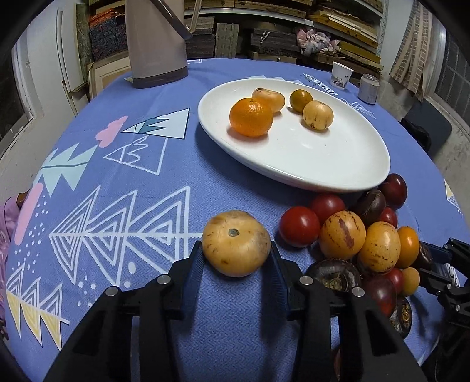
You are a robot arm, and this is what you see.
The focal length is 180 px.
The blue tablecloth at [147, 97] is at a depth of 11.8 in.
The blue-clothed worktop sits 6.3 in from the camera.
Side to side, the width of the tan round fruit is about 1.7 in.
The estimated depth of the tan round fruit from the camera is 3.9 in.
